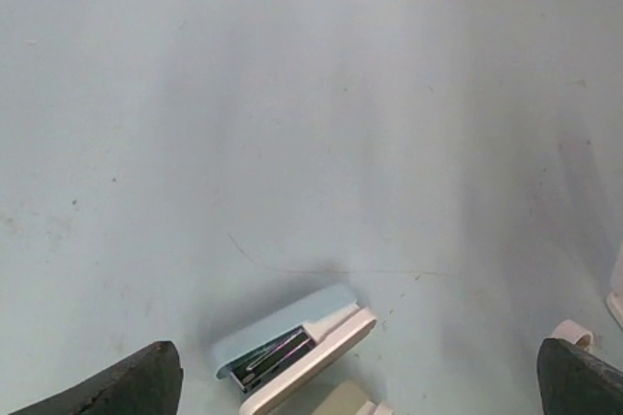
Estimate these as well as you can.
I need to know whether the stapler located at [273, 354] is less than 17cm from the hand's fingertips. nope
